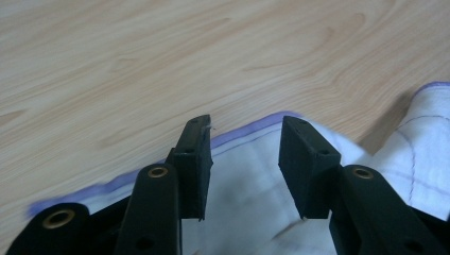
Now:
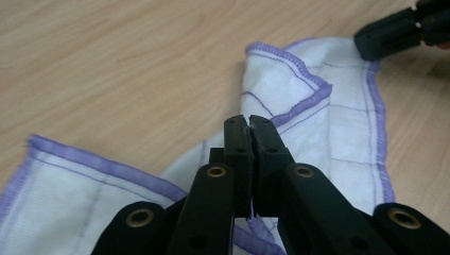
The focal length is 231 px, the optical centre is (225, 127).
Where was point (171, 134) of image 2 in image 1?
hidden
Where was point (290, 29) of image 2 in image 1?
[432, 61]
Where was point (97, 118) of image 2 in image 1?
[228, 134]
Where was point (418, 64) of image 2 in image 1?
out of view
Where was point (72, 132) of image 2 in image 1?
hidden
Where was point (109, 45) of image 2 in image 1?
[234, 49]
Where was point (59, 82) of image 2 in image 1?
[185, 84]
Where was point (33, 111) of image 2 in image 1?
[161, 113]
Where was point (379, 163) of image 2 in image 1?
out of view
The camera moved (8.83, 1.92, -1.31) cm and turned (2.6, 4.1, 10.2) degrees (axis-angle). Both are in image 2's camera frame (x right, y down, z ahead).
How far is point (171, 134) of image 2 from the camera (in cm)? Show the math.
Match in image 1: hidden, so can't triangulate
Depth by eye ≈ 16.6 cm
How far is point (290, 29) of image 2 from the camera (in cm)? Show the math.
Match in image 1: (432, 61)
Lens distortion: small
With the camera's turn undone = (432, 61) rotated by (-2.6, -4.1, -10.2) degrees = (389, 44)
Disparity in x = 389 − 290 = 99 px
Pixels from centre = 389 − 225 = 164 px
Depth = (focal length × move right − pixels from centre × move ahead) ÷ disparity = (231 × 8.83 − 164 × (-1.31)) ÷ 99 = (2039.73 − (-214.84)) ÷ 99 = 2254.57 ÷ 99 = 22.8 cm
